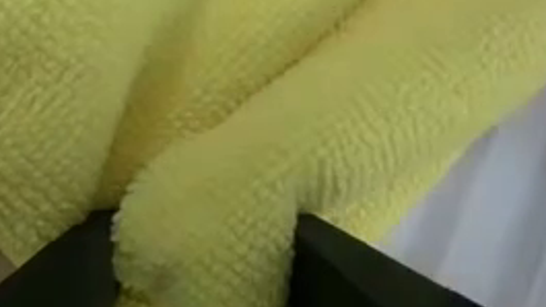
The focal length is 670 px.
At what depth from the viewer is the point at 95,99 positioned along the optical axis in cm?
9.8

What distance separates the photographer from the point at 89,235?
9.0cm

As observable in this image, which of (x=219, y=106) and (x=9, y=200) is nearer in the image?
(x=9, y=200)

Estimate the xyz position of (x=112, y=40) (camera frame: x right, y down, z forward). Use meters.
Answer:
(-0.025, -0.017, 0.100)

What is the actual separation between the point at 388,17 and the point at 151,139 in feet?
0.160

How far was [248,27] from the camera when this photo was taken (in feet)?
0.379

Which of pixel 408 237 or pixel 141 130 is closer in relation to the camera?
pixel 141 130

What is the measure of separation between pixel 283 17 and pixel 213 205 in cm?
4.0

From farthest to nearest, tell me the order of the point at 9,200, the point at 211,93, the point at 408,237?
the point at 408,237 > the point at 211,93 > the point at 9,200

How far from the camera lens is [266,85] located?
11.6cm

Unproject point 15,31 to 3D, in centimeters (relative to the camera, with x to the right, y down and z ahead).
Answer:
(-3.6, -1.7, 8.9)

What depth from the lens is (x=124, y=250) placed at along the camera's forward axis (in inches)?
3.71

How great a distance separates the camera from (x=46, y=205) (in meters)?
0.094

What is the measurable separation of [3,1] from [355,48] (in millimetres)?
60

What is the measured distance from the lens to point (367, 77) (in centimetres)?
11.6

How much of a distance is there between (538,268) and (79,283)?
0.472 ft

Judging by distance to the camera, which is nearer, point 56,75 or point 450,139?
point 56,75

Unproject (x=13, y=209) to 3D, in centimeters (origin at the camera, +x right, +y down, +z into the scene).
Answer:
(-3.7, 0.8, 9.1)

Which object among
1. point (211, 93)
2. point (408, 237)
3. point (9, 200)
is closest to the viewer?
point (9, 200)

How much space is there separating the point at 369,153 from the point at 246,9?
0.104 ft

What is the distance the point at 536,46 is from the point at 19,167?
3.82 inches

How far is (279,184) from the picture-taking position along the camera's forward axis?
10.1 cm

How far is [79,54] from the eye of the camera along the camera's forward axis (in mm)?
96
